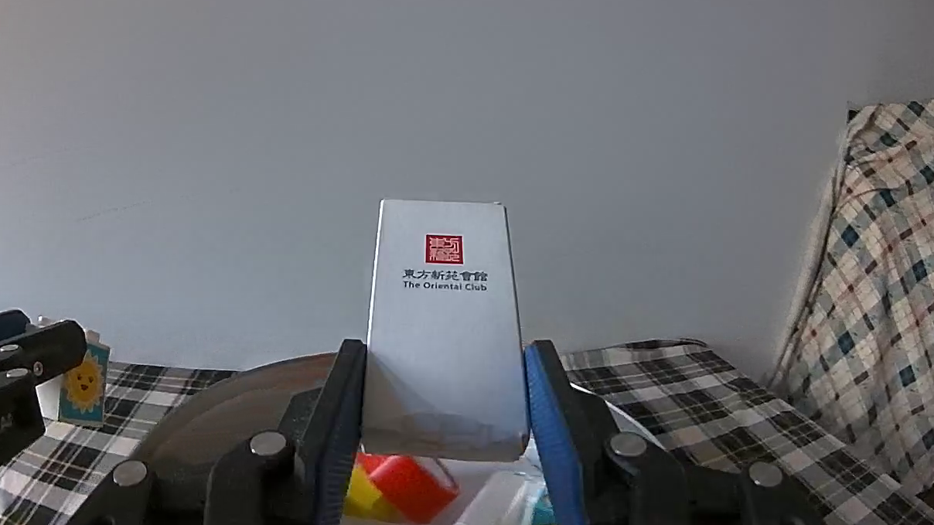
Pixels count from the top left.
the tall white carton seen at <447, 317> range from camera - 12.4cm.
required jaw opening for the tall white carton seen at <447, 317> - 4.0cm.
